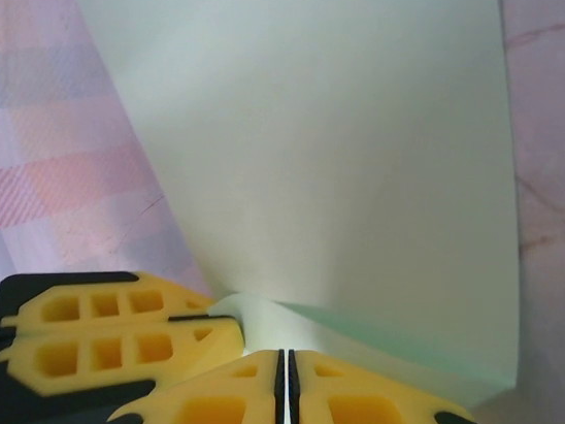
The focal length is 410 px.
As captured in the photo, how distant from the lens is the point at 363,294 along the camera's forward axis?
0.296ft

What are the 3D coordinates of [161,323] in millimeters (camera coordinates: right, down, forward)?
(-36, 33, 119)

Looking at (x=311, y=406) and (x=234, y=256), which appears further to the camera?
(x=234, y=256)

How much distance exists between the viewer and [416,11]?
62 millimetres

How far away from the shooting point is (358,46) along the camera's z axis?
7.1 cm

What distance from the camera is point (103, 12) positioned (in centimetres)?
13.6

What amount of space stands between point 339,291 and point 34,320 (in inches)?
3.27

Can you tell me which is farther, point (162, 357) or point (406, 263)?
point (162, 357)

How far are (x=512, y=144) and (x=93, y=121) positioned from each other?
0.165 metres

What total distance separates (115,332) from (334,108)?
0.084 meters

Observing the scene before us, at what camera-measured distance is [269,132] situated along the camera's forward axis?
3.74 inches

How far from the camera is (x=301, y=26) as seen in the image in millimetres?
79

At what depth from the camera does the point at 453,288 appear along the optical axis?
73 millimetres

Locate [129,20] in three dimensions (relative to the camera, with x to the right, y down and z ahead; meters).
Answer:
(-0.047, -0.059, 0.125)

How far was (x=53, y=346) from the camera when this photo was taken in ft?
0.340

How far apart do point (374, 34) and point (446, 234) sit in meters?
0.036

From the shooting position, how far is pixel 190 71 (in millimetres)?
110

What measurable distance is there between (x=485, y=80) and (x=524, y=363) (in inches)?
1.83

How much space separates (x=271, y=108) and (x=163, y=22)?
4.7cm

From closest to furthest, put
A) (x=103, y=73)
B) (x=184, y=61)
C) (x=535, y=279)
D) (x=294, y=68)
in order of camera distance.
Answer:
(x=535, y=279) < (x=294, y=68) < (x=184, y=61) < (x=103, y=73)

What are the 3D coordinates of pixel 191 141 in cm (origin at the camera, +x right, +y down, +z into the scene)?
(-2.7, -2.1, 12.2)

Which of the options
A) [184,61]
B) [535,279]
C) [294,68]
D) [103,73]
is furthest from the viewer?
[103,73]

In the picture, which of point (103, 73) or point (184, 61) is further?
point (103, 73)
